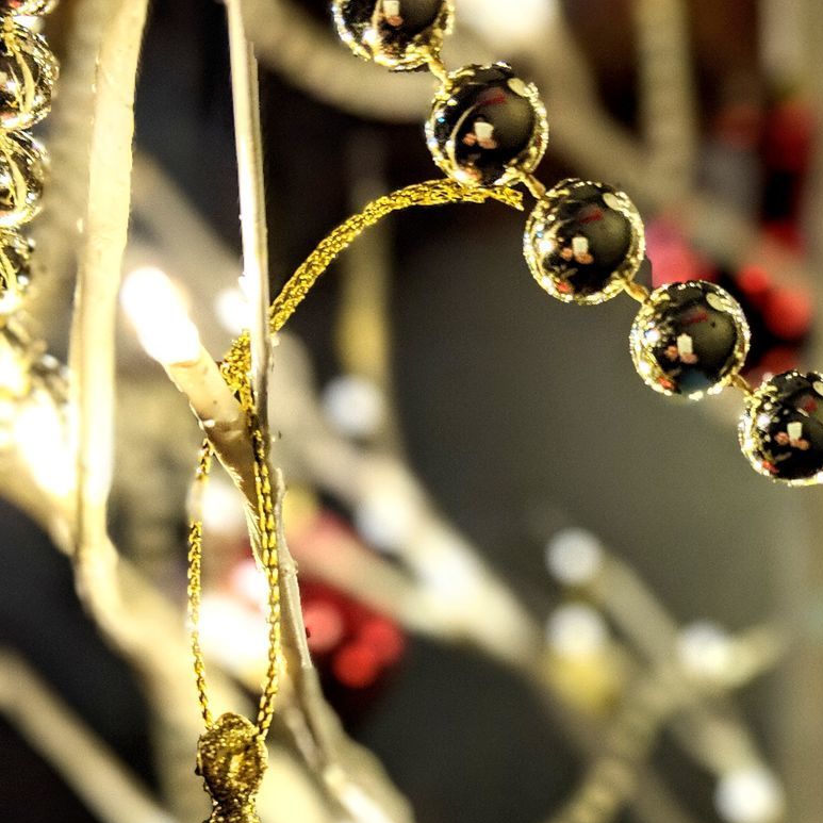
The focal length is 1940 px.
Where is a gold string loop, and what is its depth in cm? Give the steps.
Position in the image: (262, 453)
Edge pixels: (204, 723), (405, 187)
Apparent size = sqrt((405 - 204)^2 + (723 - 187)^2) = 572 px
True size: about 5.8 cm
Distance from the camera = focal length * true size / apparent size = 1940 * 5.8 / 572 = 19.7 cm
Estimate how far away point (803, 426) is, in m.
0.18
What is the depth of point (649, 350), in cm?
18.6
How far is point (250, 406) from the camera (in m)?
0.19
